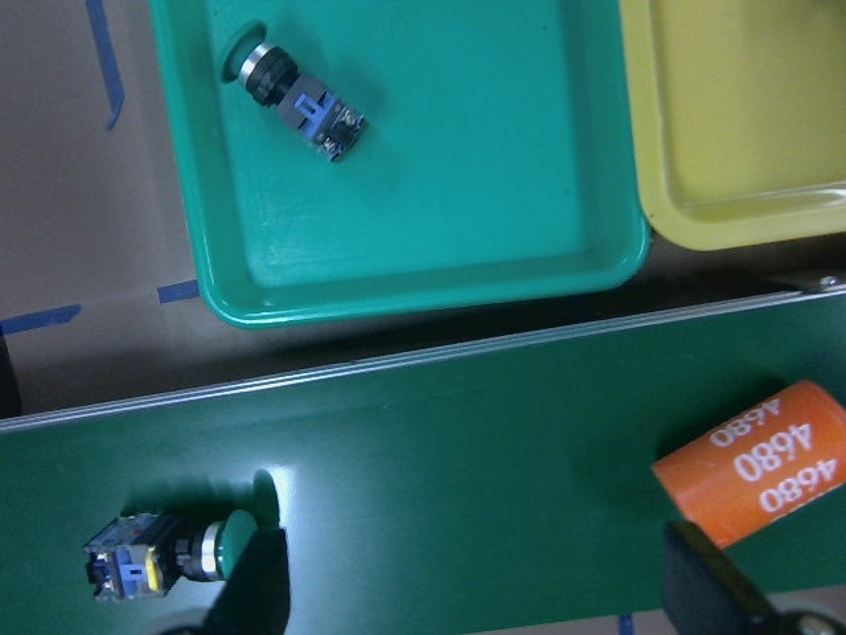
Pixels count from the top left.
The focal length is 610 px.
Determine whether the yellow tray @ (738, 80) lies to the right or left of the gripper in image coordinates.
Right.

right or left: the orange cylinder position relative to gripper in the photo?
Right.

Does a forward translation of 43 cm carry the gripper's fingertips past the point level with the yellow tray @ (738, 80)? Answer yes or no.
Yes.

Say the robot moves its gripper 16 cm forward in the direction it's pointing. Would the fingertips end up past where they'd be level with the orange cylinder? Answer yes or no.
Yes.

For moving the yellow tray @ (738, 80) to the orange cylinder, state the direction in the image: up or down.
Down.

